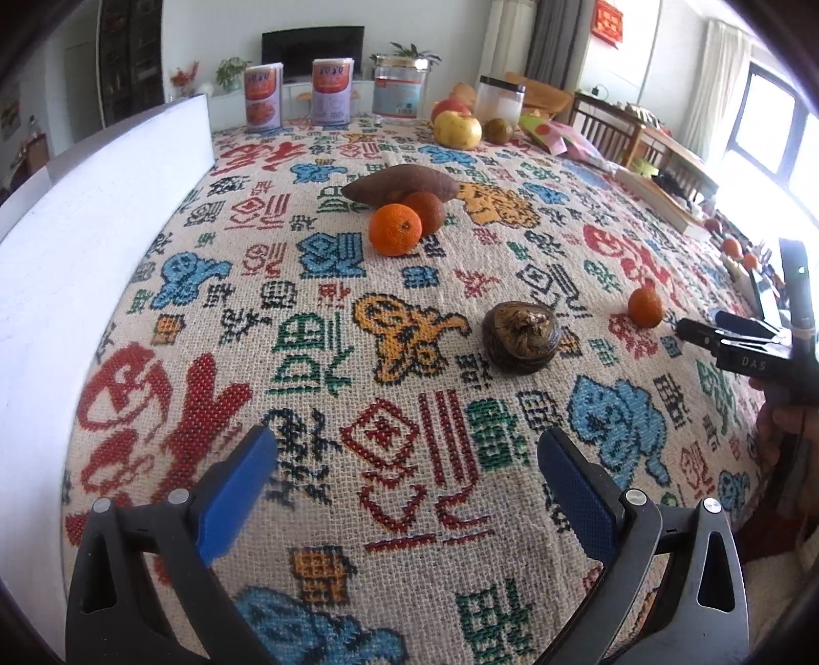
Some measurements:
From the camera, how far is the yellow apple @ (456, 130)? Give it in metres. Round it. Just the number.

0.35

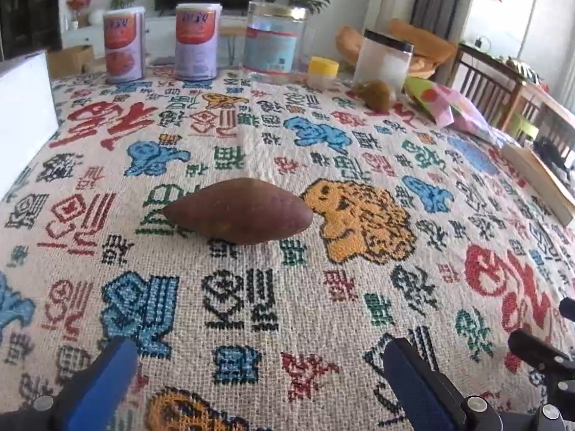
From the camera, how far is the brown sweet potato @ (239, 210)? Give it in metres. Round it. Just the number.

0.16

